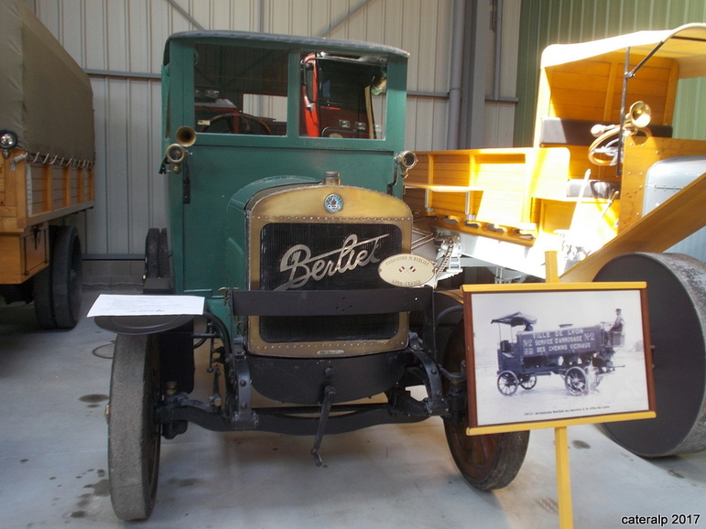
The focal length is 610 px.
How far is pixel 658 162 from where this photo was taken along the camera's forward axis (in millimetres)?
3619

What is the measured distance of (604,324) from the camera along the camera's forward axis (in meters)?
2.25

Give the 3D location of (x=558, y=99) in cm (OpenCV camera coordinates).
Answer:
(165, -133, 495)

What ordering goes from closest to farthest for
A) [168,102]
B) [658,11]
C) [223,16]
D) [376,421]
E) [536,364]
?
[536,364]
[376,421]
[168,102]
[658,11]
[223,16]

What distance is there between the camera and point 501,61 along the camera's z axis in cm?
878

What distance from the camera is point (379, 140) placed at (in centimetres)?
359

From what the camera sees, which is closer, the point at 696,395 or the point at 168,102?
the point at 696,395

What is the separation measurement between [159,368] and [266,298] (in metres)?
0.73

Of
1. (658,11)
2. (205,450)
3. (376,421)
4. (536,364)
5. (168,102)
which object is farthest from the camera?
(658,11)

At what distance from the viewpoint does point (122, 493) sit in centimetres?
233

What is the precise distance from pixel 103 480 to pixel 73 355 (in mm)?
2244

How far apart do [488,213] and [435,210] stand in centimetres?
112

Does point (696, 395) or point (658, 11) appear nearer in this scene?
point (696, 395)

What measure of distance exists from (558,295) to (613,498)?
1.22 meters

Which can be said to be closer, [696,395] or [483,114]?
[696,395]

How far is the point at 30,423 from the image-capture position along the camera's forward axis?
11.5ft

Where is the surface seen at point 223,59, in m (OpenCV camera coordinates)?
(-0.71, -1.13, 3.38)

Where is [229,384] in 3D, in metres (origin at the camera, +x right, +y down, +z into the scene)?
(-0.52, 0.50, 2.57)

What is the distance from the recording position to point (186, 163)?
3.26 metres

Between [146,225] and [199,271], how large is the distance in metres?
4.66

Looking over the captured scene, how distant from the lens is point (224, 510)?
2621mm

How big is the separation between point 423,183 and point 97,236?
4.04 m

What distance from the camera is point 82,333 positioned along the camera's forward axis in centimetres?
546
